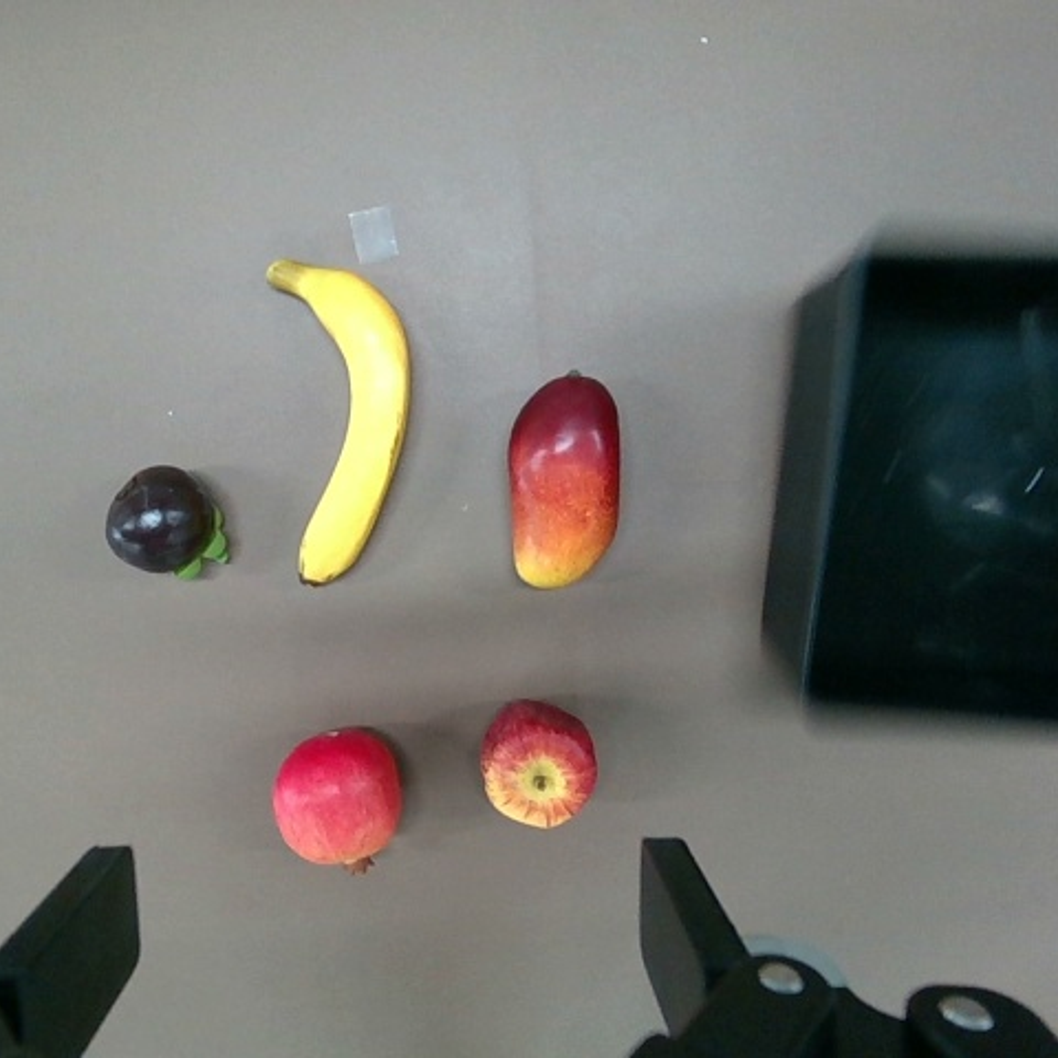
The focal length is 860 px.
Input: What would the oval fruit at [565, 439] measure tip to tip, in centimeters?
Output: 11.7
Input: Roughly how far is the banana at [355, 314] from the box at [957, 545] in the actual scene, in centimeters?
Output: 38.6
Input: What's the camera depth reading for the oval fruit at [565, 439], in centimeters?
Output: 46.1
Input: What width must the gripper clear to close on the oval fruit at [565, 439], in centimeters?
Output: 5.9
